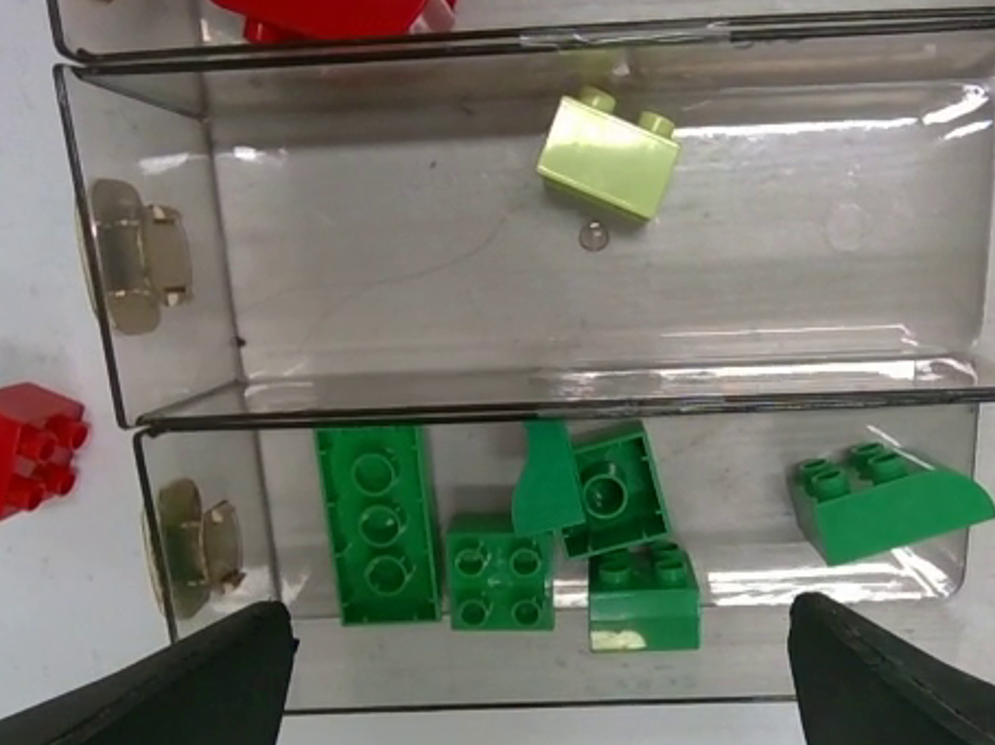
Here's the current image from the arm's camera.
When the yellow-green brick at column 600, row 158 is pulled away from the green brick at column 377, row 481, which side of the yellow-green brick at column 600, row 158 goes last, right or left? left
If the gripper moved a little to the right in this view, would it get closer to the green brick at column 377, row 481? no
